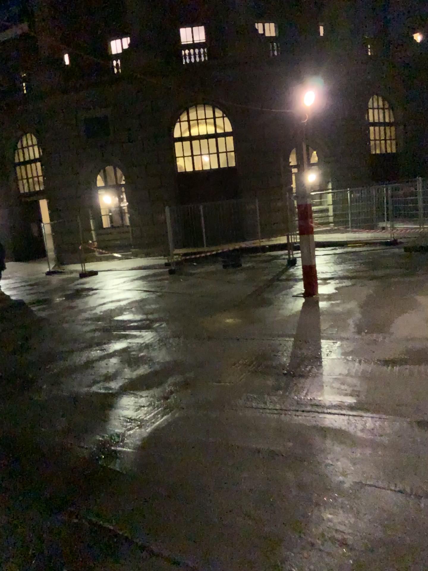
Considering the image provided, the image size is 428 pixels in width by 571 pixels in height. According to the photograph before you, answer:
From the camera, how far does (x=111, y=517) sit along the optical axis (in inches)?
89.6

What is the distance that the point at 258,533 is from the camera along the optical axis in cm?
205

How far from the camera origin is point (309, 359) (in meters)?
4.38

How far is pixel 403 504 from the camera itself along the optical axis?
217 cm

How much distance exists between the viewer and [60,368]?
471 centimetres

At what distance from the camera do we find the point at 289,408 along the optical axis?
11.1 feet

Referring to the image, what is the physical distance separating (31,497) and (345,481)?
5.38ft

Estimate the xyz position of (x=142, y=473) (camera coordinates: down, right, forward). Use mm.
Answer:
(1077, -391, 2645)

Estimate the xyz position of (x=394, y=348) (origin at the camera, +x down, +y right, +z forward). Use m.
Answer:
(0.64, 1.69, 4.43)

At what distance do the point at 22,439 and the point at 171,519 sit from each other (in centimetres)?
141

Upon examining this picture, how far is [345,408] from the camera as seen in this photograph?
10.8 ft

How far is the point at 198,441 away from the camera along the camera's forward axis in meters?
2.99

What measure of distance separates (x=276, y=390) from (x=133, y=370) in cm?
149

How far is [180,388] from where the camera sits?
13.1 feet

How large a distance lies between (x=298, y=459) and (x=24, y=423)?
194 centimetres

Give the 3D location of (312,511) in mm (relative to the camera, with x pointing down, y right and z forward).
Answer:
(1060, 454, 2178)
